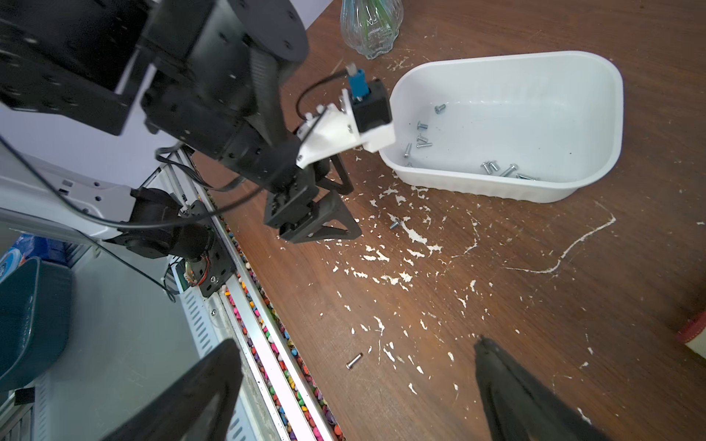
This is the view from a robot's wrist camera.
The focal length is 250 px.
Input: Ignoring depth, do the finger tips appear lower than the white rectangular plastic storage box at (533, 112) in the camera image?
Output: Yes
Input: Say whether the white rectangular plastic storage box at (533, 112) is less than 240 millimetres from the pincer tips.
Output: No
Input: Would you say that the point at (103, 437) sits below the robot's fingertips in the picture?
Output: Yes
